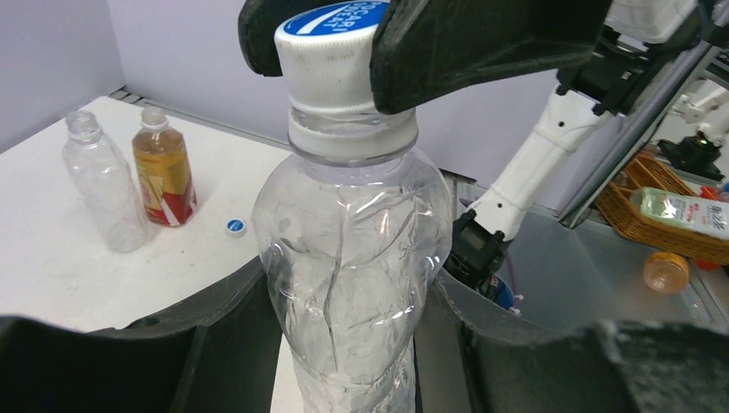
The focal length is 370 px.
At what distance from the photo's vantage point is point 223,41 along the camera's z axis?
0.734m

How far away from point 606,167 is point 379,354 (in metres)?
0.770

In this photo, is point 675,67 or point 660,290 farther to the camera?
point 660,290

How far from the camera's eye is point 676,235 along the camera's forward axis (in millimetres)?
765

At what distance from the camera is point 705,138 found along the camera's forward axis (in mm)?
1127

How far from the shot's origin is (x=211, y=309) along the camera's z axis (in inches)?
3.29

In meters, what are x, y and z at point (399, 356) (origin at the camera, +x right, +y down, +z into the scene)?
(0.011, 0.043, 0.110)

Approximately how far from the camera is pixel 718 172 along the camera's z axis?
44.65 inches

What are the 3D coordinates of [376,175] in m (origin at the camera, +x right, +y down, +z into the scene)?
(0.003, -0.008, 0.090)

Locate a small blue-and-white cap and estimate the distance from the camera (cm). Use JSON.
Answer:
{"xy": [235, 227], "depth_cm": 58.9}

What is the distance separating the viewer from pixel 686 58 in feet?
1.810

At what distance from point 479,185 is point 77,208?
750mm

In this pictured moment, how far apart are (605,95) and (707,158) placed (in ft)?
3.532

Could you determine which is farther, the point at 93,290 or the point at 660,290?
the point at 660,290

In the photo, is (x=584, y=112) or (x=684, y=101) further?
(x=684, y=101)

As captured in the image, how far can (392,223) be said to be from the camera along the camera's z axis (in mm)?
94

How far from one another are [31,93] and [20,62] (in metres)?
0.053

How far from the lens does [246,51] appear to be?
0.080 meters

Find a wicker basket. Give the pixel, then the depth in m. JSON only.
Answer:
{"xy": [622, 212], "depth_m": 0.801}

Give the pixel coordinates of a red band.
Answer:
(180, 201)
